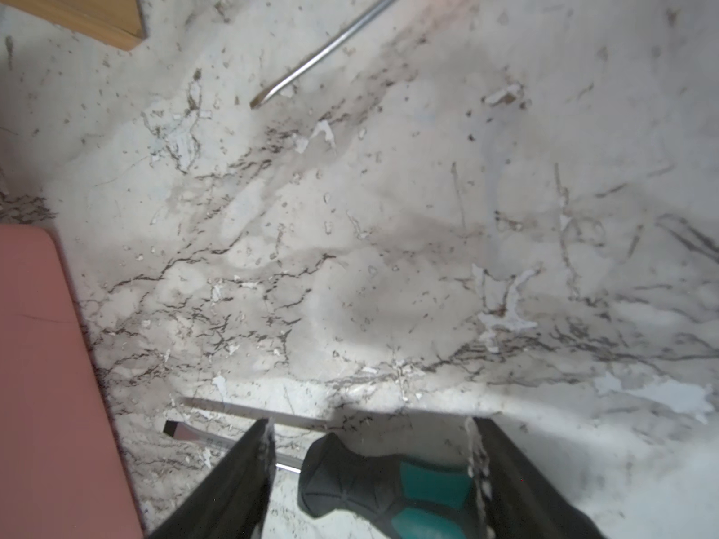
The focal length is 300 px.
1. Estimate the real-world distance between the spot at pixel (546, 135) and the spot at pixel (534, 432). Tell me briefly.
My estimate is 93mm.
2. Less than 100mm from the camera: is that where the spot at pixel (172, 305) is?
nope
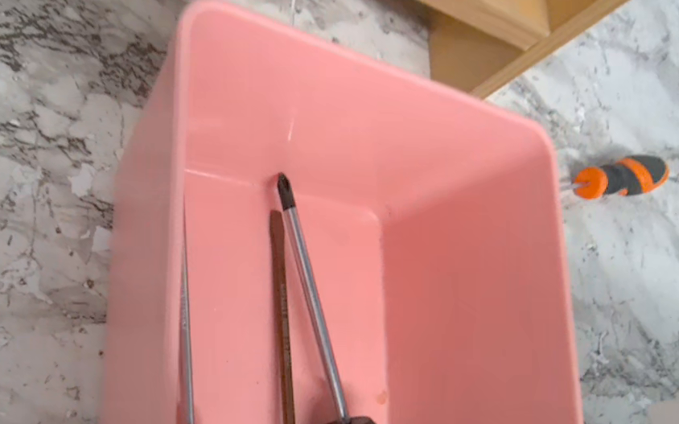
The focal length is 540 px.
3. Estimate the real-world distance between the spot at pixel (184, 384) and the spot at pixel (425, 157). Tell me briefly.
My estimate is 126mm.
4. Less than 90mm from the camera: is that where the spot at pixel (84, 265) is?
nope
